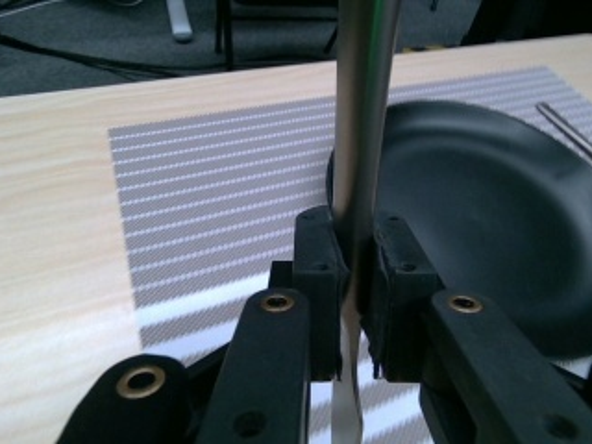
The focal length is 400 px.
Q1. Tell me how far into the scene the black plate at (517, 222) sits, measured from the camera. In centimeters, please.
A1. 27.1

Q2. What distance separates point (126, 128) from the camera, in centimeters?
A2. 30.3

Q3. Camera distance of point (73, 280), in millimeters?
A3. 226

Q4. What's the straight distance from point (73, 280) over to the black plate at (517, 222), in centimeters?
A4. 28.1

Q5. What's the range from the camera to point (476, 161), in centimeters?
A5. 30.2

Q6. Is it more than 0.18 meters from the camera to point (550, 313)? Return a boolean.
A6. True

